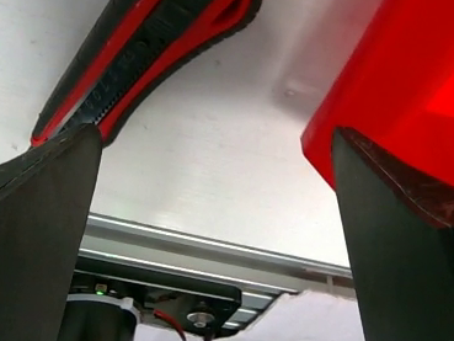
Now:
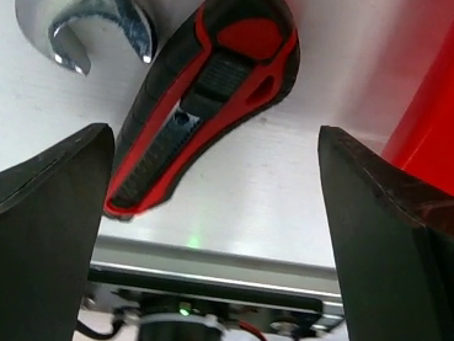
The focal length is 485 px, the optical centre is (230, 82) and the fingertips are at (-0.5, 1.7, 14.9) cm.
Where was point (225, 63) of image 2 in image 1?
out of view
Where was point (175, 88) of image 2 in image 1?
[145, 0]
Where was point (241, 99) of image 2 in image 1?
[208, 19]
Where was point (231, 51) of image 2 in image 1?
out of view
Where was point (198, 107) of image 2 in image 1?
[164, 27]
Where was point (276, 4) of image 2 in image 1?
out of view
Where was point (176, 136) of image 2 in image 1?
[136, 58]
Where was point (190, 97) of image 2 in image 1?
[157, 14]
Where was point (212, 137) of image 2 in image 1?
[170, 65]
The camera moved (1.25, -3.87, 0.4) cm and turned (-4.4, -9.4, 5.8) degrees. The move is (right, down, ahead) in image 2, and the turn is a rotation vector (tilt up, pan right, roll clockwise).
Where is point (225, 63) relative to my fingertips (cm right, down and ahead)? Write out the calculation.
In image 1: out of view, so can't triangulate
Depth by eye ≈ 14.2 cm
Right of the camera = (x - centre x) × depth / focal length = (225 - 230) × 14.2 / 485 = -0.1 cm
Down from the camera = (y - centre y) × depth / focal length = (63 - 82) × 14.2 / 485 = -0.6 cm
From the fingertips = (right, down, depth) - fingertips = (-0.1, -0.6, 14.2) - (-0.5, 1.7, 14.9) = (0.4, -2.3, -0.7) cm
Is that point where the fingertips would close? no
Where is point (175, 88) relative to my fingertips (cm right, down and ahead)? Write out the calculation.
In image 1: (145, 0)
Lens distortion: small
With the camera's turn undone = (145, 0) rotated by (4.4, 9.4, -5.8) degrees = (215, -32)
Shift in y = -32 - 88 = -120 px
Pixels from centre = -32 - 82 = -114 px
Depth = (focal length × move down - pixels from centre × move ahead) / shift = (485 × (-3.87) - (-114) × 0.4) / (-120) = (-1876.95 - (-45.6)) / (-120) = -1831.35 / (-120) = 15.3 cm
Right of the camera = (x - centre x) × depth / focal length = (175 - 230) × 15.3 / 485 = -1.7 cm
Down from the camera = (y - centre y) × depth / focal length = (88 - 82) × 15.3 / 485 = 0.2 cm
From the fingertips = (right, down, depth) - fingertips = (-1.7, 0.2, 15.3) - (-0.5, 1.7, 14.9) = (-1.2, -1.5, 0.4) cm
Is that point where the fingertips would close? maybe
